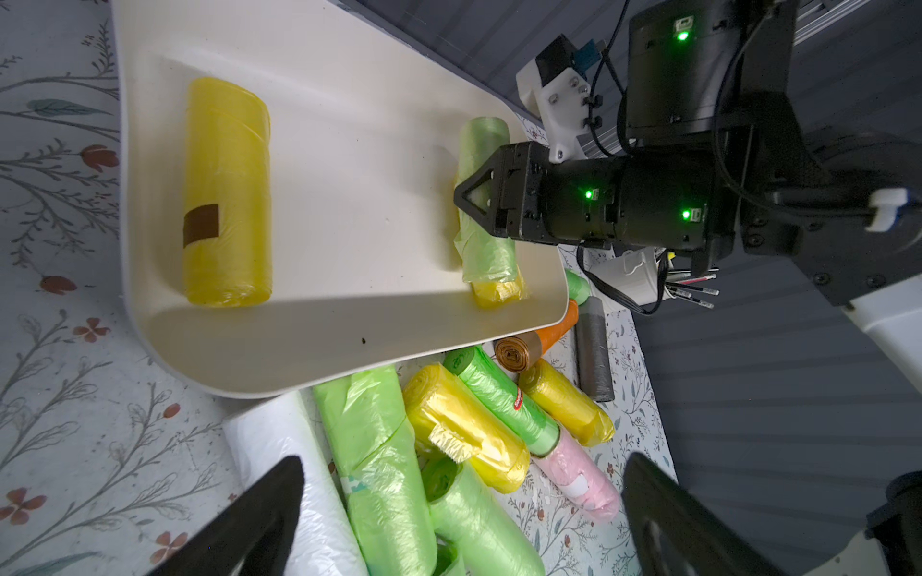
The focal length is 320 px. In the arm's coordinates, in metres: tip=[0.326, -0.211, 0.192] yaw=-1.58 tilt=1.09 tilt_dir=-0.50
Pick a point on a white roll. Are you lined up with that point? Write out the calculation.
White roll: at (270, 433)
Spot straight below the gripper: (285, 457)
Offset right in the picture ≈ -0.023 m
Offset up in the picture ≈ 0.013 m
Picture right, in the arm's axes = (cos(yaw), sin(yaw)) = (cos(-1.58), sin(-1.58)) = (-0.009, -1.000)
Picture up, in the arm's axes = (-sin(yaw), cos(yaw)) = (1.000, -0.009)
Move = offset right × picture right + offset up × picture up = -0.023 × (-0.009, -1.000) + 0.013 × (1.000, -0.009) = (0.013, 0.023) m
New position = tip + move = (0.326, -0.211) + (0.013, 0.023) = (0.339, -0.188) m
Length of the move = √(0.013² + 0.023²) = 0.026 m
Lined up (within 0.02 m)? 0.026 ≥ 0.02, so no
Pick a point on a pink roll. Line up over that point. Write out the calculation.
Pink roll: at (568, 466)
Spot straight below the gripper: (285, 457)
Offset right in the picture ≈ 0.267 m
Offset up in the picture ≈ -0.013 m
Picture right, in the arm's axes = (cos(yaw), sin(yaw)) = (cos(-1.58), sin(-1.58)) = (-0.009, -1.000)
Picture up, in the arm's axes = (-sin(yaw), cos(yaw)) = (1.000, -0.009)
Move = offset right × picture right + offset up × picture up = 0.267 × (-0.009, -1.000) + (-0.013) × (1.000, -0.009) = (-0.015, -0.267) m
New position = tip + move = (0.326, -0.211) + (-0.015, -0.267) = (0.311, -0.478) m
Length of the move = √((-0.015)² + (-0.267)²) = 0.267 m
Lined up already (within 0.02 m)? 0.267 ≥ 0.02, so no
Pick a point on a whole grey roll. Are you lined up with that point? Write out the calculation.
Whole grey roll: at (593, 365)
Spot straight below the gripper: (285, 457)
Offset right in the picture ≈ 0.381 m
Offset up in the picture ≈ 0.106 m
Picture right, in the arm's axes = (cos(yaw), sin(yaw)) = (cos(-1.58), sin(-1.58)) = (-0.009, -1.000)
Picture up, in the arm's axes = (-sin(yaw), cos(yaw)) = (1.000, -0.009)
Move = offset right × picture right + offset up × picture up = 0.381 × (-0.009, -1.000) + 0.106 × (1.000, -0.009) = (0.103, -0.382) m
New position = tip + move = (0.326, -0.211) + (0.103, -0.382) = (0.429, -0.593) m
Length of the move = √(0.103² + (-0.382)²) = 0.396 m
Lined up (within 0.02 m)? 0.396 ≥ 0.02, so no
